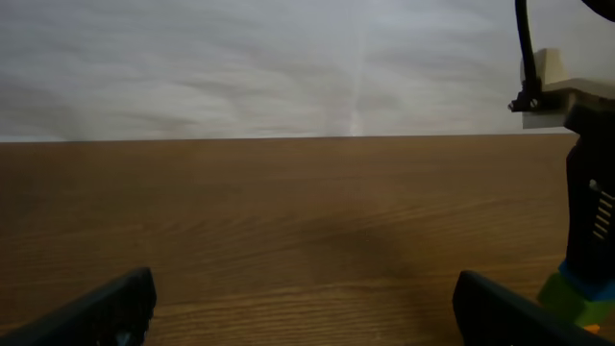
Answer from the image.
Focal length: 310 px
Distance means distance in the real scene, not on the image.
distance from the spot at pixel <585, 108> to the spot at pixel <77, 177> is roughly 0.583m
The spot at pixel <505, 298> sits 0.075m from the camera.
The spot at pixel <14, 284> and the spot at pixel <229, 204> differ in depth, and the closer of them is the spot at pixel <14, 284>.
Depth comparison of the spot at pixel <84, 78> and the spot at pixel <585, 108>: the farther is the spot at pixel <84, 78>.
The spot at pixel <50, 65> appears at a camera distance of 0.505m.
